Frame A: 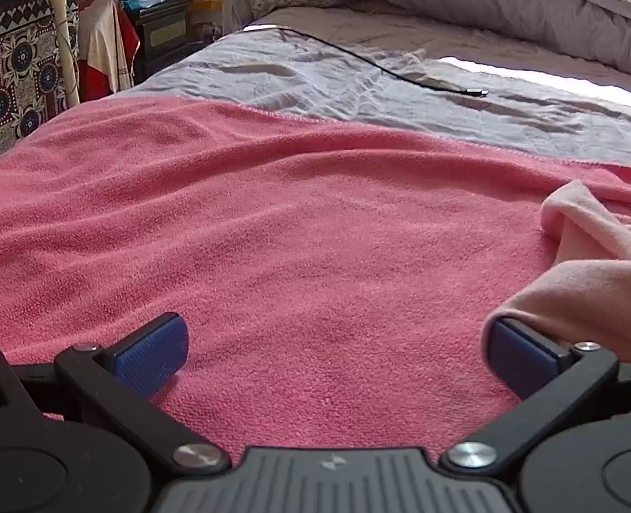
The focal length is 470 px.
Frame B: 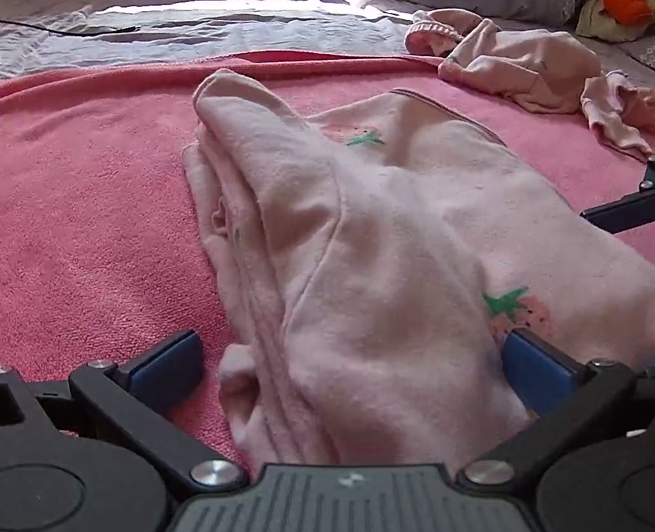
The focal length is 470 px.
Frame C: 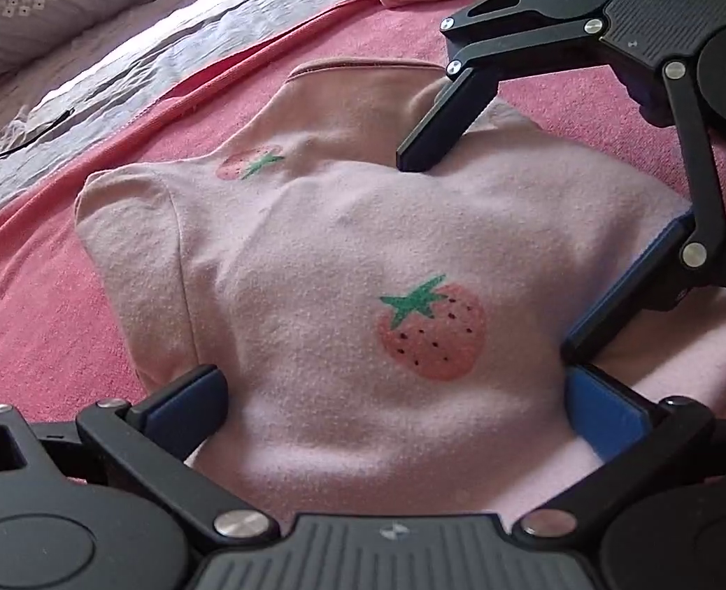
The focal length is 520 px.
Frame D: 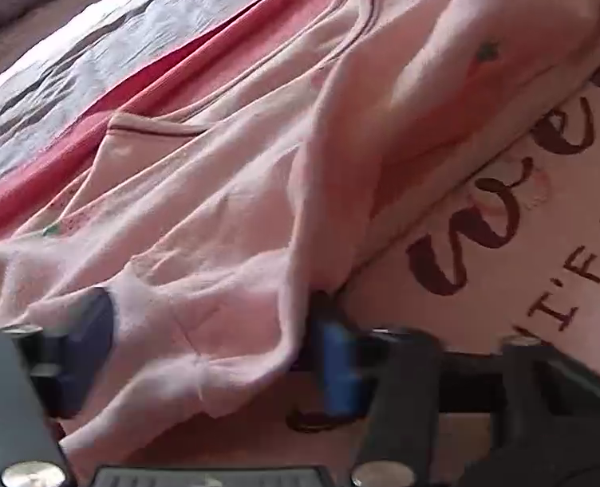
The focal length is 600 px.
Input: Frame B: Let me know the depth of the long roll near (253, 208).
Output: Close to 149 millimeters.
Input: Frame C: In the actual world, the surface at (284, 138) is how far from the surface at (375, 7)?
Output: ~261 millimeters
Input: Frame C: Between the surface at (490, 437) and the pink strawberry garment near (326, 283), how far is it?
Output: ~68 millimeters
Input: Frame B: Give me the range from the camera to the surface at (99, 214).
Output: Its depth is about 193 millimeters.
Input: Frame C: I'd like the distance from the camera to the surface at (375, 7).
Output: 421 millimeters, roughly.
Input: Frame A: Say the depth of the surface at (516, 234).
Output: It's 236 millimeters away.
